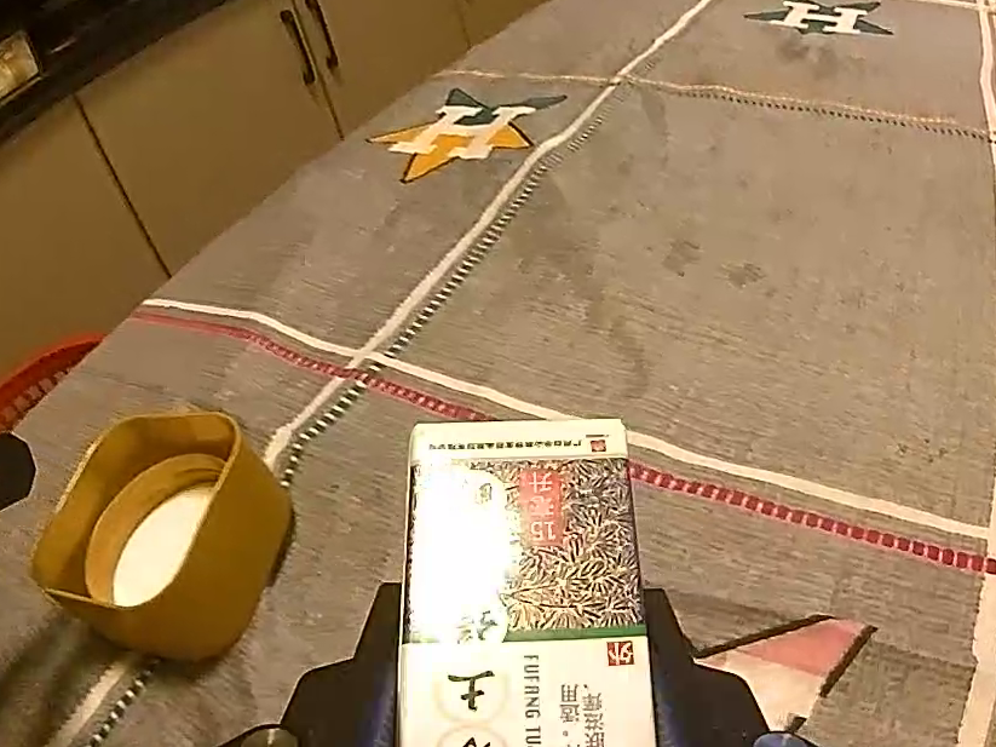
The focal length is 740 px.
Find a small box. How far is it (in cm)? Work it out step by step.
Location: (525, 728)
Edges: (398, 674), (648, 670)
Span in pixels = √((648 − 398)² + (674 − 670)²) = 250 px
Physical span ≈ 3.3 cm
Distance from the camera = focal length × physical span ÷ span in pixels = 740 × 3.3 ÷ 250 = 9.8 cm
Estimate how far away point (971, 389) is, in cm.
19.1
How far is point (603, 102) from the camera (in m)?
0.37
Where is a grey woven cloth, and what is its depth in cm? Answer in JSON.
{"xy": [888, 263], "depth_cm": 23.6}
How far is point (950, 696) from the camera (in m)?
0.13
